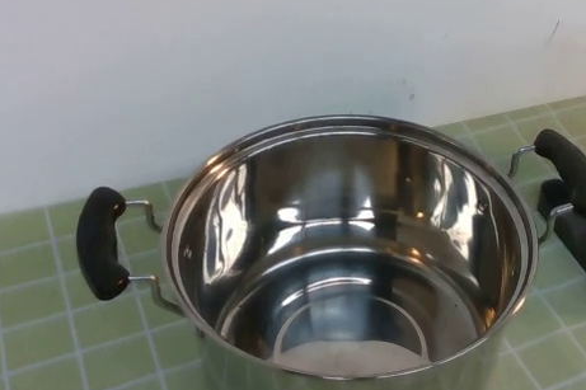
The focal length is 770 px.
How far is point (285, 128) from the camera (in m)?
0.558
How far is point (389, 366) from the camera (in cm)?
56.5
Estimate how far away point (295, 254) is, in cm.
61.0
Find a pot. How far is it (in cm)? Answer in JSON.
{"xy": [348, 257], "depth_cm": 62.0}
